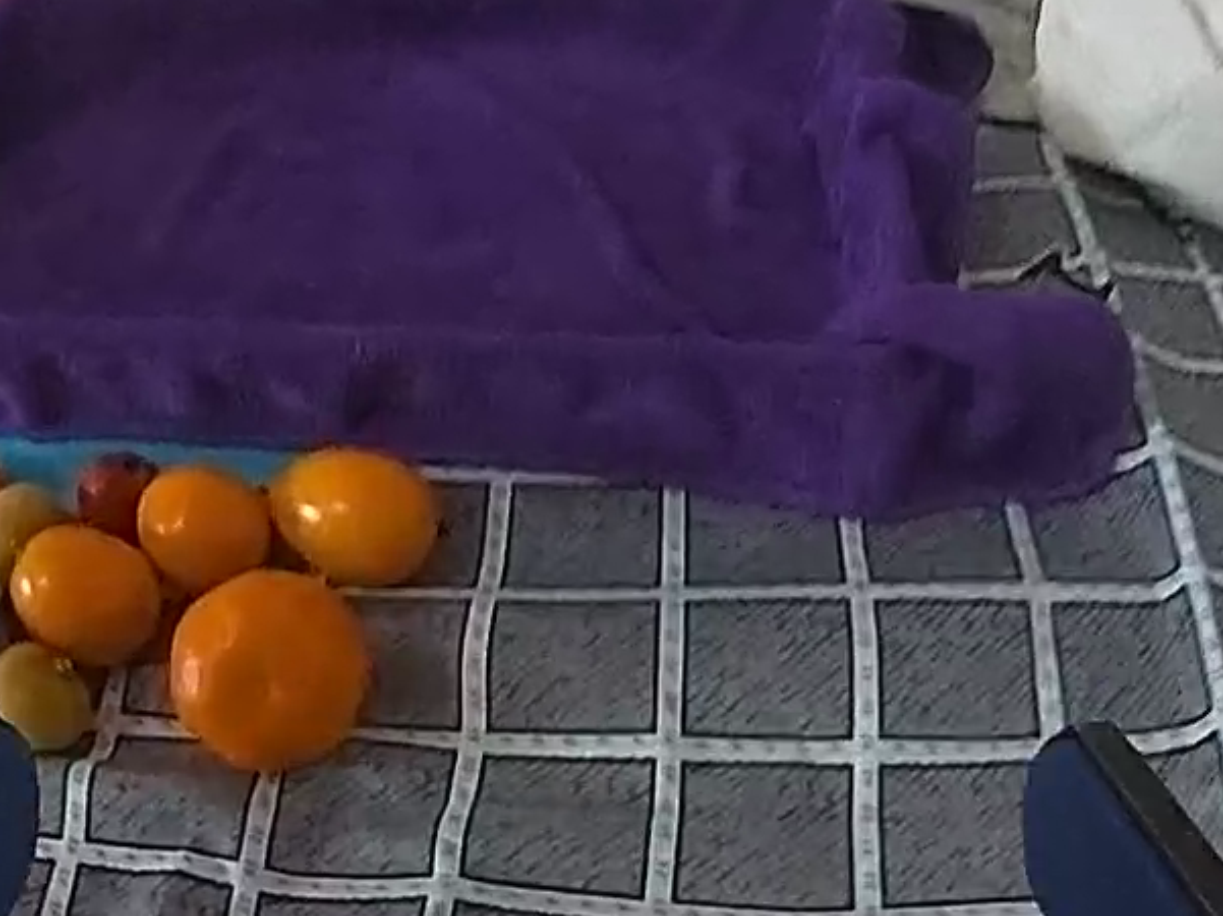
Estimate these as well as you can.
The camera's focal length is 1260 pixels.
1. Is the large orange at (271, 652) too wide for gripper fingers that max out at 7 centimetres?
No
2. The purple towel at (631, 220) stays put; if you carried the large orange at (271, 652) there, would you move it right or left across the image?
Right
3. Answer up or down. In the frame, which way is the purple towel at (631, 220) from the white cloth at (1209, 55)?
Down
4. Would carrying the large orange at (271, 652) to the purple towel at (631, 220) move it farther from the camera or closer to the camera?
Farther
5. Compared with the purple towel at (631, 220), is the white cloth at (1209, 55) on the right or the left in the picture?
Right
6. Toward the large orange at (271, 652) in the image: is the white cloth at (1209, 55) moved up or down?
Down
